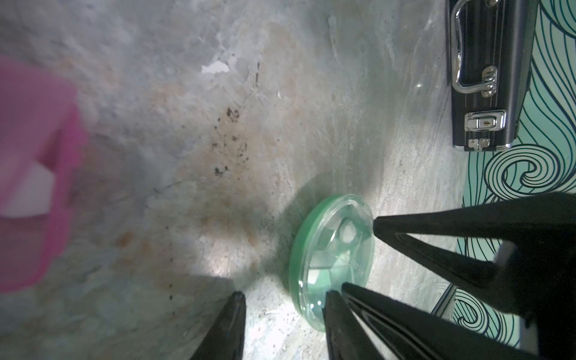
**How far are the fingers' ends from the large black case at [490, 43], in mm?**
about 338 millimetres

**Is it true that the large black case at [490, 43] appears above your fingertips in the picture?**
yes

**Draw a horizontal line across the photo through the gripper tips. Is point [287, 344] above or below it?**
below

